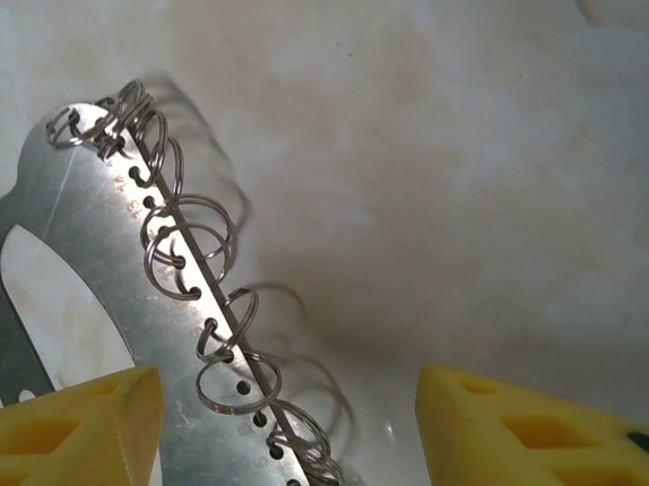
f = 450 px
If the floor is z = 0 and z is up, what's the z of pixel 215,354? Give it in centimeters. ~0.0 cm
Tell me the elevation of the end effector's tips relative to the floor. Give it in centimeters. ~3.1 cm
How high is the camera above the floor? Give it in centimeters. ~12.2 cm
